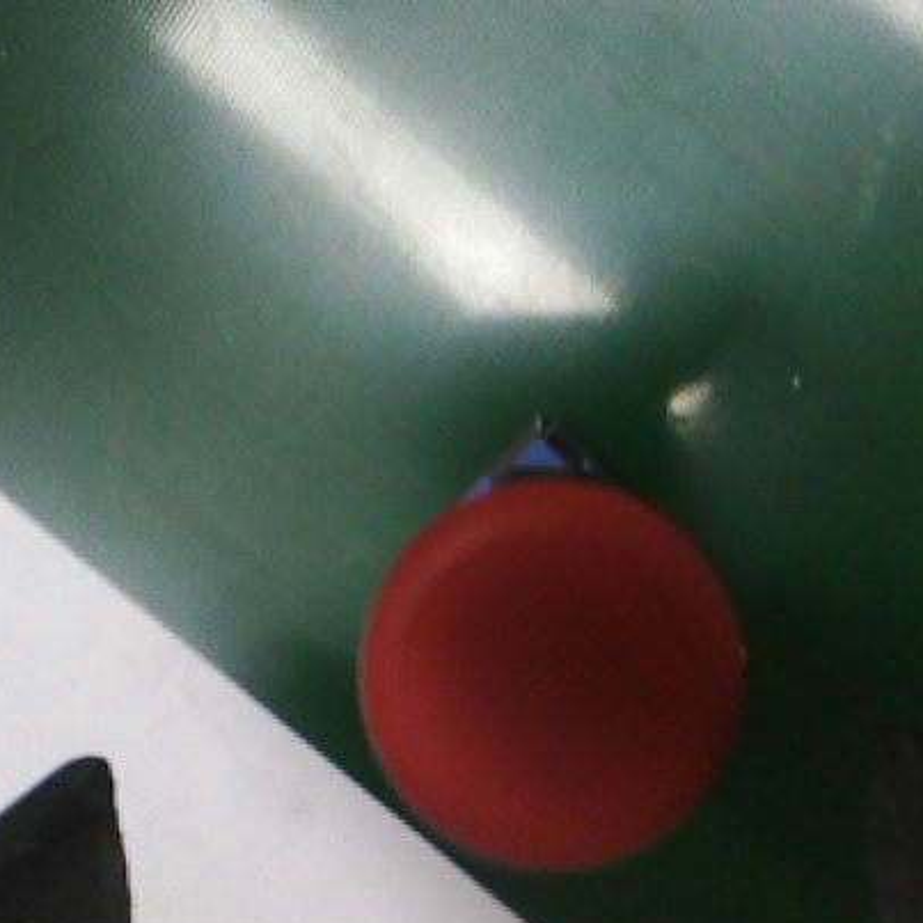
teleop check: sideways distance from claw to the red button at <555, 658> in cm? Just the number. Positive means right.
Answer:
0.4
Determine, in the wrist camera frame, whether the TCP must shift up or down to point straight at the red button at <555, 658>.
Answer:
up
